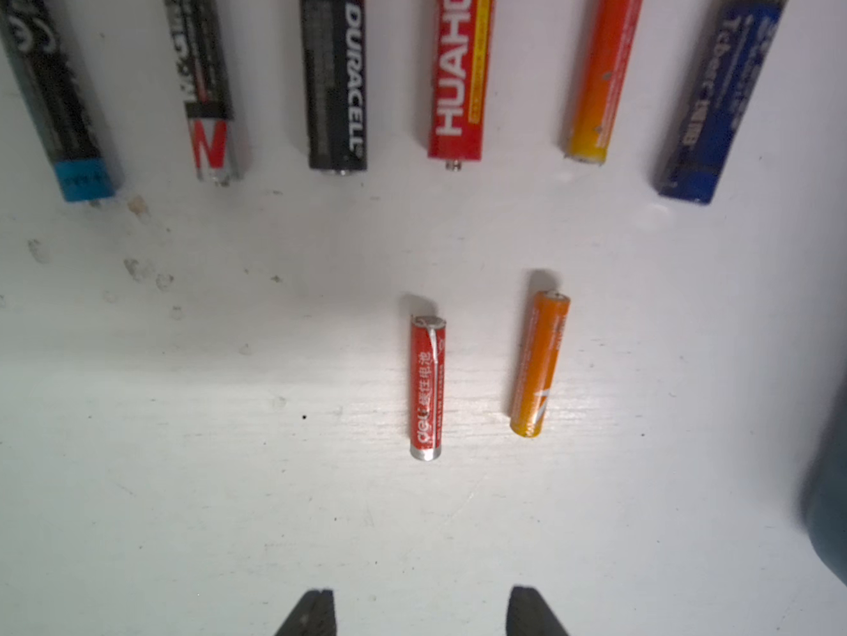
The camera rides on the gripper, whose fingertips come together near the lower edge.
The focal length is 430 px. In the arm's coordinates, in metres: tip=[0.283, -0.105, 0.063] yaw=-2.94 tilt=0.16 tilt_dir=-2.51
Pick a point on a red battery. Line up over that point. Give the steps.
Red battery: at (427, 386)
Where the gripper would land: (403, 458)
Error right in the picture ≈ 0.007 m
Error up in the picture ≈ 0.029 m
Picture right, in the arm's axes = (cos(yaw), sin(yaw)) = (cos(-2.94), sin(-2.94)) = (-0.980, -0.200)
Picture up, in the arm's axes = (-sin(yaw), cos(yaw)) = (0.200, -0.980)
Move = error right · picture right + error up · picture up = 0.007 · (-0.980, -0.200) + 0.029 · (0.200, -0.980) = (-0.001, -0.030) m
New position = tip + move = (0.283, -0.105) + (-0.001, -0.030) = (0.282, -0.135) m
Distance to move = √((-0.001)² + (-0.030)²) = 0.030 m
Lined up before moving (within 0.02 m)? 0.030 ≥ 0.02, so no
